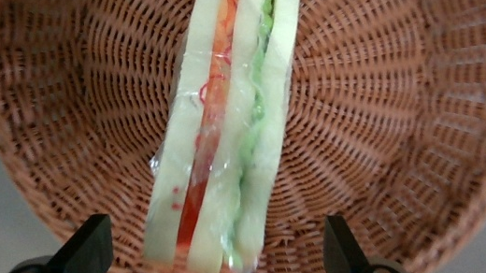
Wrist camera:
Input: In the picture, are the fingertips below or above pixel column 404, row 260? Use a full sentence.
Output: The fingertips appear above pixel column 404, row 260 in the picture.
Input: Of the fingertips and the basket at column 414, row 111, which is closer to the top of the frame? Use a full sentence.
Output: The basket at column 414, row 111 is nearer the top of the frame than the fingertips.
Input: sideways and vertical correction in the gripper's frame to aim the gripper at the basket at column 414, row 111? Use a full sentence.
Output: In the end effector's frame, pointing the fingers straight at the basket at column 414, row 111 calls for a shift of 11.5 centimeters to the right and 3.8 centimeters up.
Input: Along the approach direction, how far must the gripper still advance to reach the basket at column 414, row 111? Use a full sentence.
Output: The approach depth from the fingertips to the basket at column 414, row 111 is about 6.4 centimeters.
